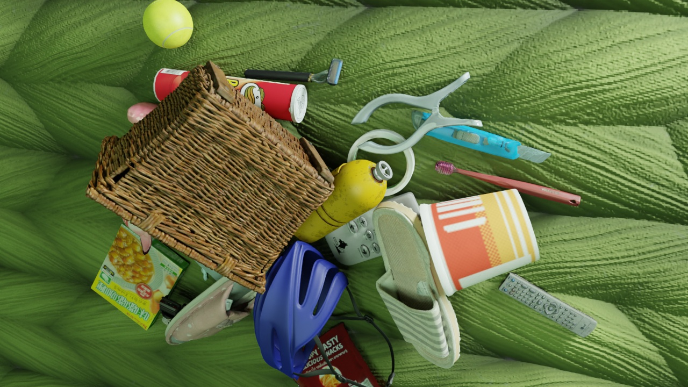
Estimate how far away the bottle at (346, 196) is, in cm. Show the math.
Edge pixels: (294, 233), (392, 174)
Actual size across the view ≈ 15.6 cm
Size in pixels = √((392 − 294)² + (233 − 174)²) = 114 px
Focal length ≈ 490 px
Distance from the camera = focal length × actual size / size in pixels = 490 × 15.6 / 114 = 67.1 cm
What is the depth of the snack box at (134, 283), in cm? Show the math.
Edge pixels: (157, 240), (115, 307)
Actual size across the view ≈ 14.0 cm
Size in pixels = √((157 − 115)² + (307 − 240)²) = 79 px
Distance from the camera = focal length × actual size / size in pixels = 490 × 14.0 / 79 = 86.8 cm
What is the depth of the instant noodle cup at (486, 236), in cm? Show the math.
Edge pixels: (429, 252), (529, 218)
Actual size across the view ≈ 13.7 cm
Size in pixels = √((529 − 429)² + (252 − 218)²) = 106 px
Distance from the camera = focal length × actual size / size in pixels = 490 × 13.7 / 106 = 63.3 cm
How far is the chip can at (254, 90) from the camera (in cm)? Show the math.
Edge pixels: (152, 86), (307, 104)
Actual size across the view ≈ 22.0 cm
Size in pixels = √((307 − 152)² + (104 − 86)²) = 156 px
Distance from the camera = focal length × actual size / size in pixels = 490 × 22.0 / 156 = 69.1 cm
